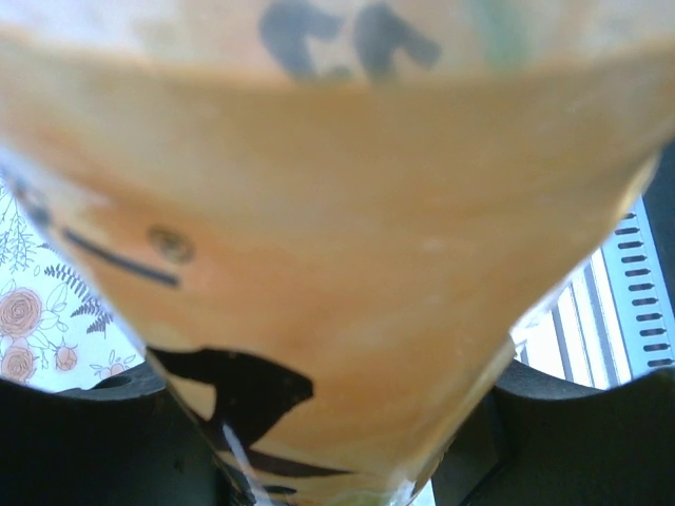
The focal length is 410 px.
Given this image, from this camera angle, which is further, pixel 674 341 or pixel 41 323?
pixel 41 323

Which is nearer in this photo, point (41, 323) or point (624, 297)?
point (624, 297)

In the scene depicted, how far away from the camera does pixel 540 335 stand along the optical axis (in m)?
0.307

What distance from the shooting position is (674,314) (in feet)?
0.999

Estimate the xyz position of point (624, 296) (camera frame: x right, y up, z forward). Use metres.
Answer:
(0.220, -0.032, 0.308)

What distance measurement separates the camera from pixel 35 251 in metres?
0.340

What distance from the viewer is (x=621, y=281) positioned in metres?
0.310

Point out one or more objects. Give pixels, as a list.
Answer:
- amber bottle (338, 264)

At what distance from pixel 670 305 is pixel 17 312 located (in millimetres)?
509

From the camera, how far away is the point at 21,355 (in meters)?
0.325

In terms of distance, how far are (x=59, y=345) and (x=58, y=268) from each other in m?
0.062

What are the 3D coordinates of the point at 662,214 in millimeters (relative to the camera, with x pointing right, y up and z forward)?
(256, 31, 317)

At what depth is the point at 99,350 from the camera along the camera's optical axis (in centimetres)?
32.2

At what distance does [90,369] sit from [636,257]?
432mm

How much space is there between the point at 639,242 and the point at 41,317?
47.6 centimetres

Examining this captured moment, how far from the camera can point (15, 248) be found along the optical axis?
341 millimetres

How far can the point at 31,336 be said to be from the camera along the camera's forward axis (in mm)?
327
